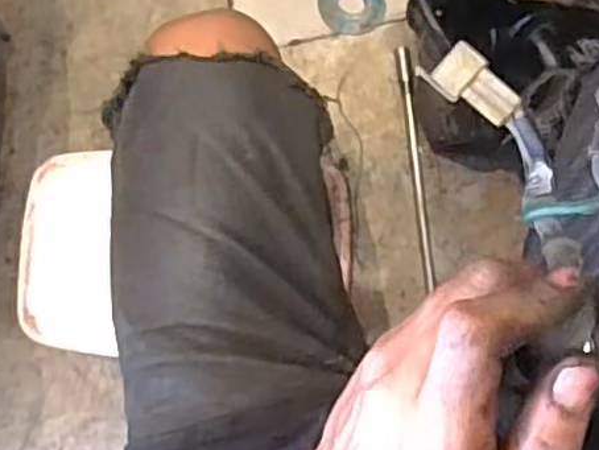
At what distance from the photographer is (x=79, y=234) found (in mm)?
698

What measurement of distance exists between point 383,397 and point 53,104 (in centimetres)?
68.6

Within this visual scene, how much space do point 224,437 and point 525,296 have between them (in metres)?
0.302

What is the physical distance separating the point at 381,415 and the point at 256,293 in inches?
10.61

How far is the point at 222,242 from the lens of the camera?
515 millimetres

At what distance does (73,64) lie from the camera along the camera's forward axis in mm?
844

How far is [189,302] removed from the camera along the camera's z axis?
0.503 m

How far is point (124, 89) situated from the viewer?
1.916 feet

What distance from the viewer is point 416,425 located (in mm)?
241

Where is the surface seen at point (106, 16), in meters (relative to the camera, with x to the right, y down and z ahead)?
(-0.209, -0.227, 0.841)

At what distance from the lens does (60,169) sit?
694 millimetres

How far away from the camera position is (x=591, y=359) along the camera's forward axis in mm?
233

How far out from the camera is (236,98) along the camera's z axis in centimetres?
54.3

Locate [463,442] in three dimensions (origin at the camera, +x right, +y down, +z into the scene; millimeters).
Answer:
(48, 62, 232)

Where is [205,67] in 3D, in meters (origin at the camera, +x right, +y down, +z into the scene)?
(-0.065, -0.111, 0.542)

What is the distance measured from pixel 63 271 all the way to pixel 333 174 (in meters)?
0.272

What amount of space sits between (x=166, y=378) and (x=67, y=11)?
0.499 metres

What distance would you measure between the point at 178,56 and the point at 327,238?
0.552 feet
